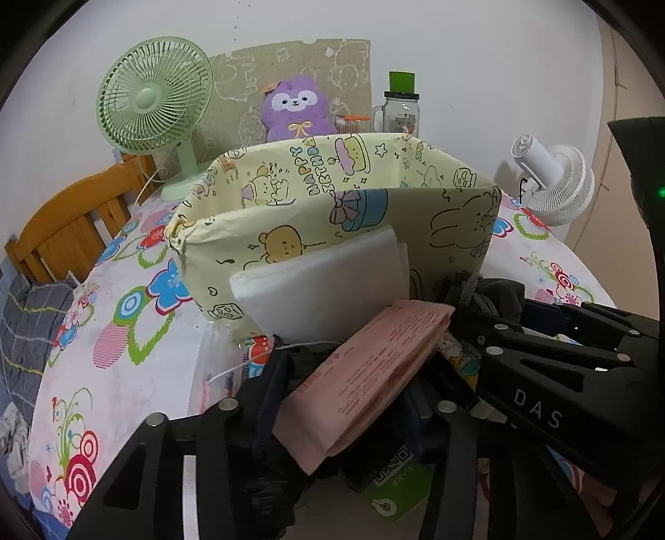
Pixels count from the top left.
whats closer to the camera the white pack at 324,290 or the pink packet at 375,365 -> The pink packet
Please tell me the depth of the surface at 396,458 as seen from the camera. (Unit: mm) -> Approximately 94mm
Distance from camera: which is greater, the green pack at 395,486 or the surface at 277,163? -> The surface at 277,163
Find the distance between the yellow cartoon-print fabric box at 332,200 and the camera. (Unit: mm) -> Approximately 111mm
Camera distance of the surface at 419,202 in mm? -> Approximately 119mm
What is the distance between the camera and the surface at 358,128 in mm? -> Approximately 469mm
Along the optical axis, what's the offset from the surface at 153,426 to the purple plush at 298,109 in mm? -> Approximately 343mm
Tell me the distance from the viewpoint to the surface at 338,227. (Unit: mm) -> Approximately 120mm
